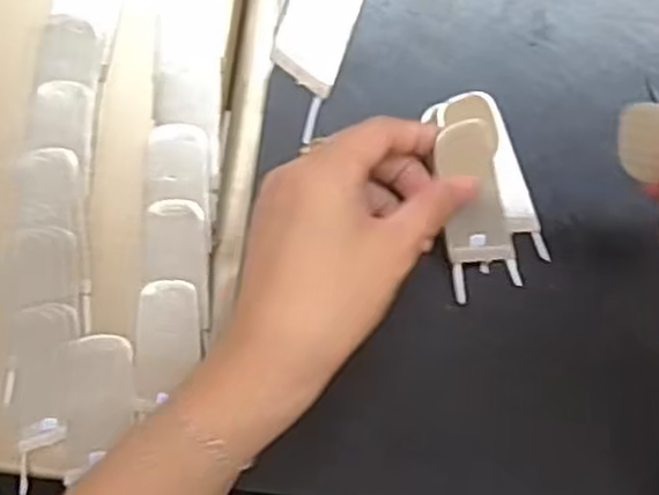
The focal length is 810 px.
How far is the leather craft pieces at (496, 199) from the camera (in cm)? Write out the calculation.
Edge pixels: (459, 94), (516, 286)
Actual size: about 9.3 cm
Apparent size = sqrt((516 - 459)^2 + (286 - 94)^2) = 200 px
Distance from the camera = focal length * actual size / apparent size = 810 * 9.3 / 200 = 37.7 cm
